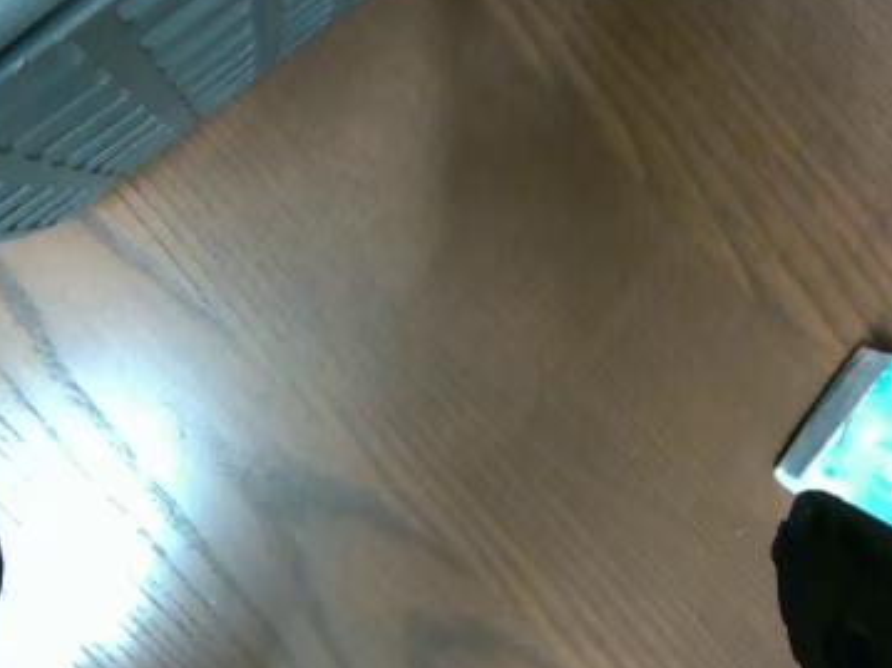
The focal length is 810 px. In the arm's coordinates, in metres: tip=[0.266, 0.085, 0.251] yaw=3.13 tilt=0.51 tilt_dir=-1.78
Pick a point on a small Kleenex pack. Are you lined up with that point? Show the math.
Small Kleenex pack: pixel (885, 428)
Where the gripper would land: (312, 356)
Gap right in the image ≈ 0.247 m
Gap up in the image ≈ -0.027 m
Image right, in the arm's axes = (cos(yaw), sin(yaw)) = (cos(3.13), sin(3.13)) = (-1.000, 0.012)
Image up, in the arm's axes = (-sin(yaw), cos(yaw)) = (-0.012, -1.000)
Move = gap right × image right + gap up × image up = 0.247 × (-1.000, 0.012) + (-0.027) × (-0.012, -1.000) = (-0.247, 0.030) m
Target = tip + move = (0.266, 0.085) + (-0.247, 0.030) = (0.019, 0.115) m
Distance to move = √((-0.247)² + 0.030²) = 0.249 m
Lined up (within 0.02 m)? 0.249 ≥ 0.02, so no
